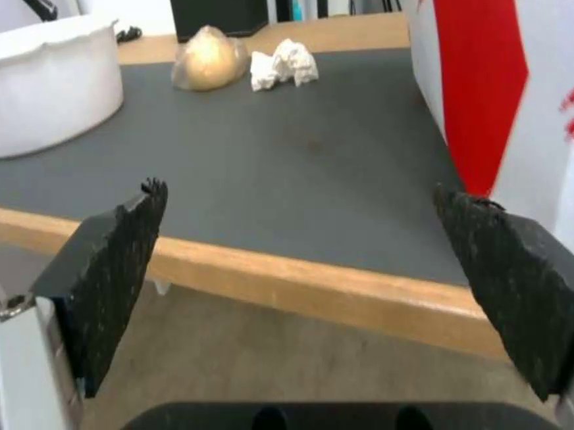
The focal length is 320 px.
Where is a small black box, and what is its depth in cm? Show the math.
Position in the image: (230, 3)
Endpoints: (173, 16), (266, 1)
Size in the image = sqrt((266 - 173)^2 + (16 - 1)^2) = 94 px
Real size ≈ 22.2 cm
Distance from the camera = focal length * real size / size in the image = 320 * 22.2 / 94 = 75.6 cm
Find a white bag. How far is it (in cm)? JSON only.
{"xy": [499, 23], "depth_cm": 15.1}
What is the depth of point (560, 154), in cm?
13.5
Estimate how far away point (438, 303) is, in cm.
17.6
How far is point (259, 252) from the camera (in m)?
0.230
